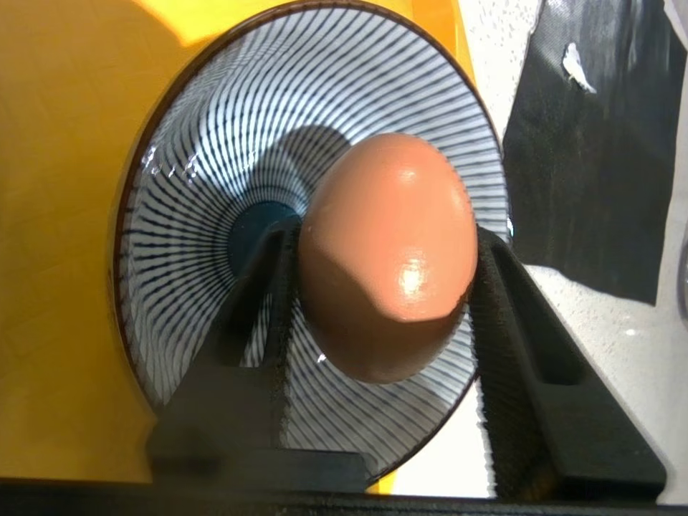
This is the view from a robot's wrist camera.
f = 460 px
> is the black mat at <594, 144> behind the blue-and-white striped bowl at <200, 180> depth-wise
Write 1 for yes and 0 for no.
1
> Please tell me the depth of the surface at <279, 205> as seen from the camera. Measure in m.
0.151 metres
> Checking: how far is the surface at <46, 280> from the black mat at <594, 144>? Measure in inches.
13.7 inches
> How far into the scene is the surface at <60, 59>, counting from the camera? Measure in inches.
4.5 inches
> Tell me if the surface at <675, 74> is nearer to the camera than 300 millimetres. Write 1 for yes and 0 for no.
0
